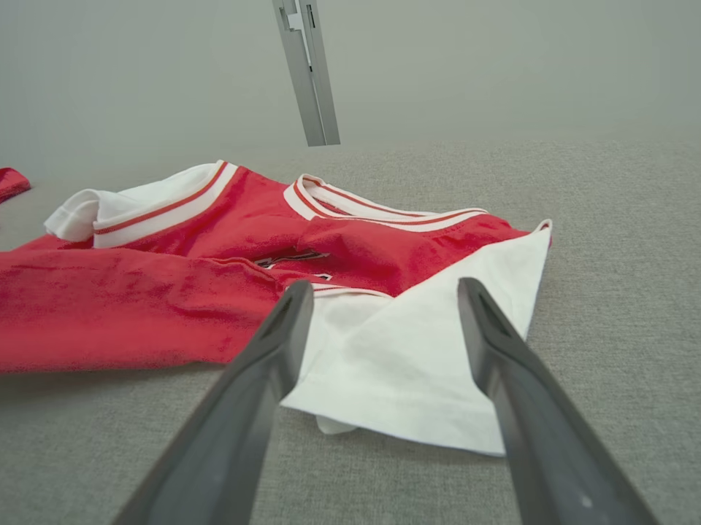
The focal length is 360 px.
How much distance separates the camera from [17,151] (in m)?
0.943

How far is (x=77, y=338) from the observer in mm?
205

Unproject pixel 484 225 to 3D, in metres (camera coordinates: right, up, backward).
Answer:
(0.085, 0.023, -0.223)

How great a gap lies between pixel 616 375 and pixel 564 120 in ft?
2.140

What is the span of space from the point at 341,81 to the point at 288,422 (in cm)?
67.3

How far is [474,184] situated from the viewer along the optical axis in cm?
30.8

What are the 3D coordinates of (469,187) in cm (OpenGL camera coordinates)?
(10.3, 6.5, -30.4)

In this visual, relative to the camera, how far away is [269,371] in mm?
80

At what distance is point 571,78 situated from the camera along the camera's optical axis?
0.613 m

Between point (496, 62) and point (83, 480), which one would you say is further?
point (496, 62)

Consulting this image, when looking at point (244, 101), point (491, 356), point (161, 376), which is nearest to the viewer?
point (491, 356)

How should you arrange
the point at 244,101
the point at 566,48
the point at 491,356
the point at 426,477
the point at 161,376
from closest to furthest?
1. the point at 491,356
2. the point at 426,477
3. the point at 161,376
4. the point at 566,48
5. the point at 244,101

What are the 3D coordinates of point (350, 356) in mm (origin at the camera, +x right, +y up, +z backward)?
(0, -43, -163)

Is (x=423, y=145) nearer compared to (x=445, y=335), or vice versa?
(x=445, y=335)

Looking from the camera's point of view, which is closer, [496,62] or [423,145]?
[423,145]

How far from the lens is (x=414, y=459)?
0.508 feet

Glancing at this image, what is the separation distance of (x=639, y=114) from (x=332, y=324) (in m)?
0.769

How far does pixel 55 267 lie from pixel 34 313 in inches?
1.06

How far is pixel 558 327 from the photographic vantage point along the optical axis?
18.7cm

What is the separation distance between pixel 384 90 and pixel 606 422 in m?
0.674

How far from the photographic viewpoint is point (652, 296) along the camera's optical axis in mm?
192

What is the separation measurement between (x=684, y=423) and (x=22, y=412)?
33.9 centimetres

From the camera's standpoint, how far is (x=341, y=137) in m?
0.767
